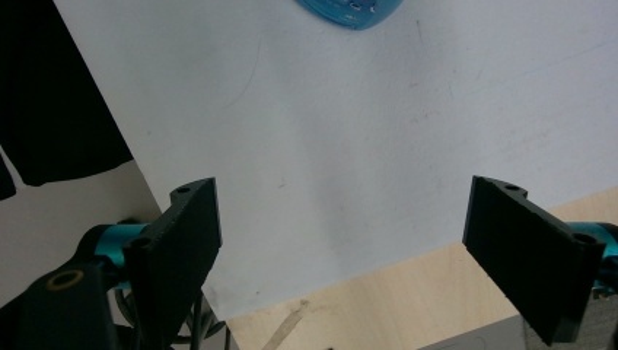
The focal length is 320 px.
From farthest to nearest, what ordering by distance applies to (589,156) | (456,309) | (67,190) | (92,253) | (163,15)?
1. (67,190)
2. (456,309)
3. (589,156)
4. (163,15)
5. (92,253)

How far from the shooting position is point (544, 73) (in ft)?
0.82

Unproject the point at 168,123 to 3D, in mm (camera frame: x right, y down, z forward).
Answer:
(-106, -39, 238)

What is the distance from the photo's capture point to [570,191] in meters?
0.28

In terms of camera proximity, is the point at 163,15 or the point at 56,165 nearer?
the point at 163,15

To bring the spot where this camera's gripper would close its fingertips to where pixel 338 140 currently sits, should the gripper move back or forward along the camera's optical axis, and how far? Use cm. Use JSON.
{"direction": "forward", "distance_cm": 13.9}

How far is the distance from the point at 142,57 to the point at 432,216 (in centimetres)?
26.1

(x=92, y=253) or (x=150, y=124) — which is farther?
(x=150, y=124)

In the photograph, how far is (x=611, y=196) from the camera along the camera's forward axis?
0.29 metres

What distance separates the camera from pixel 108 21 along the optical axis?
21.9 centimetres

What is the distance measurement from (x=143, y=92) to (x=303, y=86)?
0.388 feet

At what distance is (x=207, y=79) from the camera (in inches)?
9.17

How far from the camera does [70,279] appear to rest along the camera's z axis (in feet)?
0.20

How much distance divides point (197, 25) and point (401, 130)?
0.17 metres

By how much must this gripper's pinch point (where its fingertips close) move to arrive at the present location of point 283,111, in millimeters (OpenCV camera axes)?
(-28, -55, 130)

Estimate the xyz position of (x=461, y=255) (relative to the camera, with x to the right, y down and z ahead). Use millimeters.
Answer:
(148, 79, 307)

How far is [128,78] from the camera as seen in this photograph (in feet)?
0.75

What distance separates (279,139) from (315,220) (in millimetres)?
75

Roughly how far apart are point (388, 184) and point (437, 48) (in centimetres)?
11.1

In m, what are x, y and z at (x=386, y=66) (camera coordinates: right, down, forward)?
(0.060, -0.082, 0.240)

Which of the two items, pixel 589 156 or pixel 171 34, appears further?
pixel 589 156

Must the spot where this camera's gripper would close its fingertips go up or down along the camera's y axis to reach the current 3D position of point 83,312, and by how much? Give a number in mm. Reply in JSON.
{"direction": "down", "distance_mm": 16}

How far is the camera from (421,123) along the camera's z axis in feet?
0.83

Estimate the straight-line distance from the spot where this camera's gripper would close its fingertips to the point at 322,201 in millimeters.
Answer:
151

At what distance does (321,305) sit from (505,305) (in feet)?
0.64

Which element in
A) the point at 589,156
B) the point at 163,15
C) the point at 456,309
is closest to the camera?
the point at 163,15

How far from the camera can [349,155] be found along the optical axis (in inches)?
10.02
